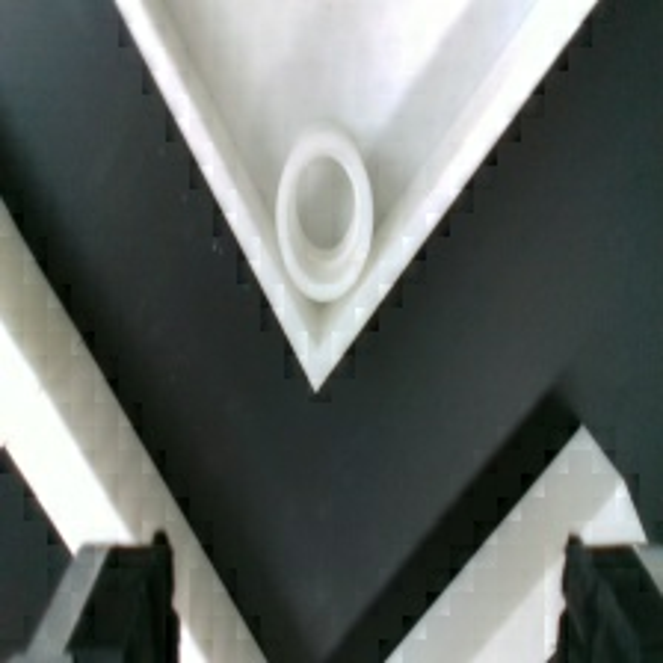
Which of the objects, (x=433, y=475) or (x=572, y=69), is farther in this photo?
(x=433, y=475)

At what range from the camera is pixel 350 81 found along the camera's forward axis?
0.17m

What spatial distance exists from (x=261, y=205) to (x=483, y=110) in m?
0.08

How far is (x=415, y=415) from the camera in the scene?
0.20 meters

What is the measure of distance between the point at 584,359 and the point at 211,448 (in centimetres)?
16.0

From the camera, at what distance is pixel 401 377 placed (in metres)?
0.20

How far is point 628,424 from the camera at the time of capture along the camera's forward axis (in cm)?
20.6

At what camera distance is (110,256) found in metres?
0.18

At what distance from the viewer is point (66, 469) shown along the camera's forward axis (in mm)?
170

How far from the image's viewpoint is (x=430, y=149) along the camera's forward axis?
0.590 feet

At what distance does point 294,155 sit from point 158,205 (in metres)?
0.06

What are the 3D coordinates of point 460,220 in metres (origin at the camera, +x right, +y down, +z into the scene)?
(0.049, -0.024, 0.187)

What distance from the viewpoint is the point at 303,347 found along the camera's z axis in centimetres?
16.2

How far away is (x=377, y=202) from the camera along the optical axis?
0.601 ft

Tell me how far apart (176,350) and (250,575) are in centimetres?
6.6

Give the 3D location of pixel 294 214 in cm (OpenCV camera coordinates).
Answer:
(-1.5, -2.3, 17.0)

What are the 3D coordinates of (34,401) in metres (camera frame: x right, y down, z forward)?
(-0.106, 0.015, 0.165)

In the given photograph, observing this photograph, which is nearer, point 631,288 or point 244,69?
point 244,69

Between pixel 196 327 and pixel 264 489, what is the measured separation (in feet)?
0.16

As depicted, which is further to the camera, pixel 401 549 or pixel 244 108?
pixel 401 549

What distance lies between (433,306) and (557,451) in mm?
69
